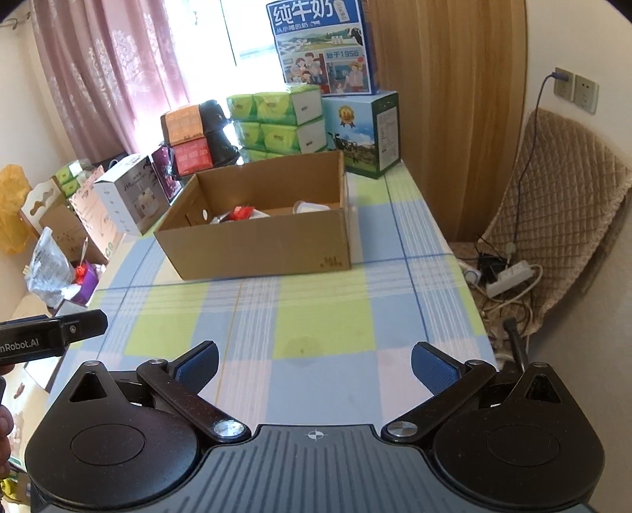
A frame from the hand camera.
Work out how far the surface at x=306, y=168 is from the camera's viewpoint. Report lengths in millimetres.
589

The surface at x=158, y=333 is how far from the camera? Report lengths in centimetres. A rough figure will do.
47

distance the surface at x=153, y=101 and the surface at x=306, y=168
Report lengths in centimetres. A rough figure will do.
140

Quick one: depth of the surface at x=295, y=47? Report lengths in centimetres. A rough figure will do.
55

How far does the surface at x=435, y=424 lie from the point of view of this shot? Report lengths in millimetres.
57

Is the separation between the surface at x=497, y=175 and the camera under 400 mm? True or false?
False.

